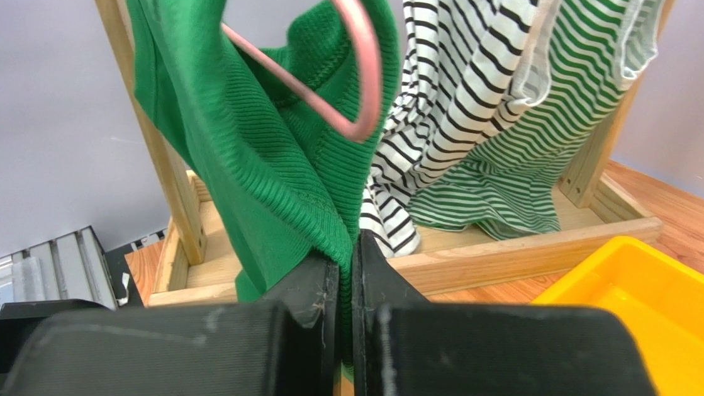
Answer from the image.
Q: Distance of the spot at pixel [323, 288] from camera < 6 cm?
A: No
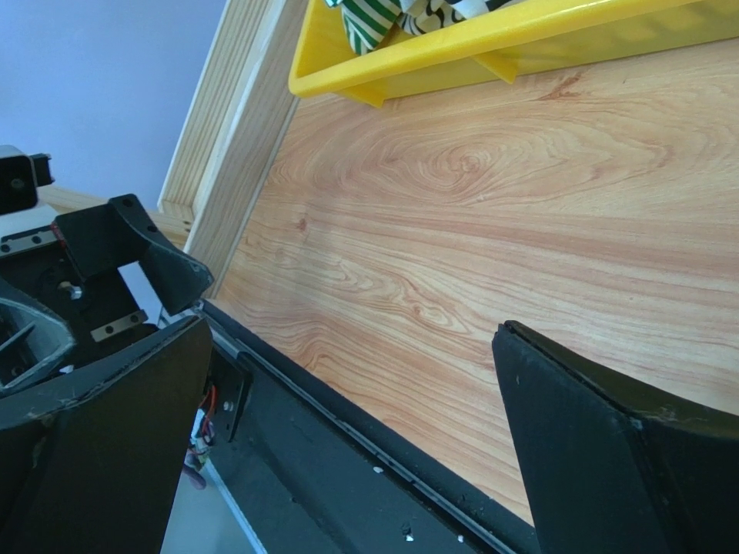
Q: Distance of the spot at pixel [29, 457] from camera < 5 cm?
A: No
